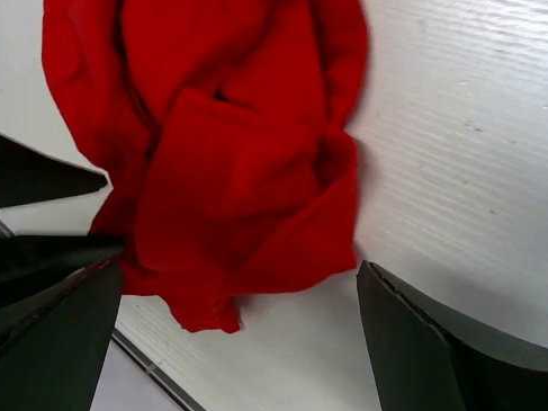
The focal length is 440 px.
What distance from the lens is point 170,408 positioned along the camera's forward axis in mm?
331

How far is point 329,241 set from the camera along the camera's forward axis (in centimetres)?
20.9

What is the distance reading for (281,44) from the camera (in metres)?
0.194

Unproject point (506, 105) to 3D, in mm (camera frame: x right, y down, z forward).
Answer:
(93, -40, 180)

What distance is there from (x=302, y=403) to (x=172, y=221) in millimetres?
146

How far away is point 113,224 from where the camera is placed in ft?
0.758

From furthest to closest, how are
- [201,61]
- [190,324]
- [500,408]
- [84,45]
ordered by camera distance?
1. [190,324]
2. [84,45]
3. [201,61]
4. [500,408]

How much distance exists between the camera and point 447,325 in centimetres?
9.0

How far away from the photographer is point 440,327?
0.089 meters

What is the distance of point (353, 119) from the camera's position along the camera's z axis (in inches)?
8.54

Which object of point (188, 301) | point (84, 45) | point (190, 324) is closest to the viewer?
point (84, 45)

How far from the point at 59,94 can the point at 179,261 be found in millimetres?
129

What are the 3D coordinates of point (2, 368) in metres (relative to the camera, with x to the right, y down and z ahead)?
(-0.050, 0.030, 0.077)

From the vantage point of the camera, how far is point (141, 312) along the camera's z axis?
33.6 cm

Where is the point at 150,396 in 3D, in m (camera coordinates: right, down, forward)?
(-0.099, 0.153, 0.343)

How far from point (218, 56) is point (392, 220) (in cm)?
10.9

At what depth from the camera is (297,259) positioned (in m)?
0.203

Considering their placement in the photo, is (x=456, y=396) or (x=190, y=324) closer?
(x=456, y=396)

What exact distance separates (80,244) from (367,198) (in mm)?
141

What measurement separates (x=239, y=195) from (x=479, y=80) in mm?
110

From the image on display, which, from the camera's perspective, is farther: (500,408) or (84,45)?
(84,45)

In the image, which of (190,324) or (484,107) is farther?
(190,324)

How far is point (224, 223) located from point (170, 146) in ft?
0.156
